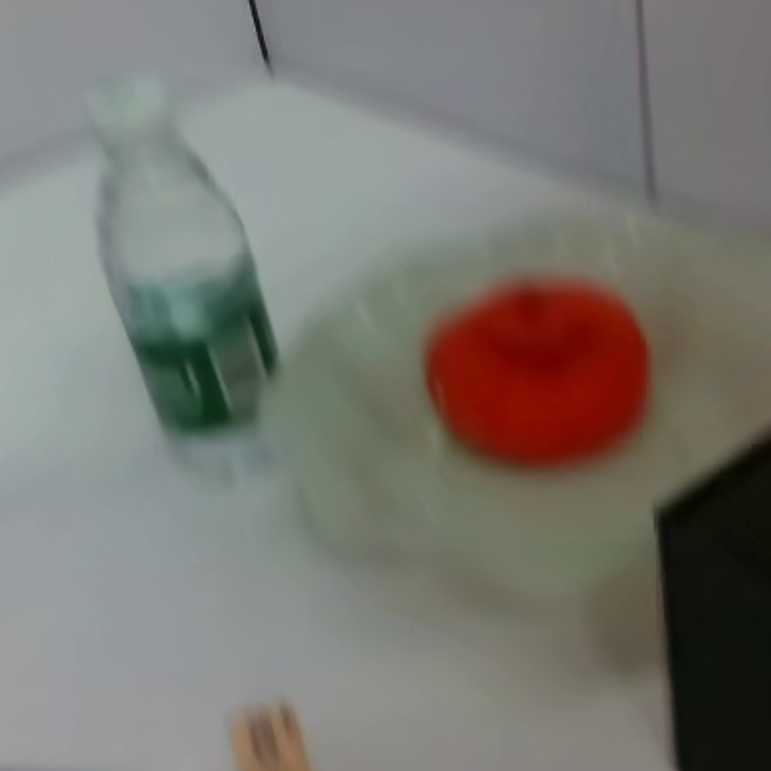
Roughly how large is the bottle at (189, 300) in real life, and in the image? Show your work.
Actual span ≈ 14.8 cm
Edges: (124, 84), (228, 429)
Span in pixels = sqrt((228 - 124)^2 + (429 - 84)^2) = 360 px
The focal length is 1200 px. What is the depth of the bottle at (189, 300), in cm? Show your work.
Distance = focal length * actual span / span in pixels = 1200 * 14.8 / 360 = 49.3 cm
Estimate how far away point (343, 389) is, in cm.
49.6
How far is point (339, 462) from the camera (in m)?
0.461
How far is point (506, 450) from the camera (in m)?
0.469
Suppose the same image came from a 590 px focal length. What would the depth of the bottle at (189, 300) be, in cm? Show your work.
Distance = focal length * actual span / span in pixels = 590 * 14.8 / 360 = 24.3 cm
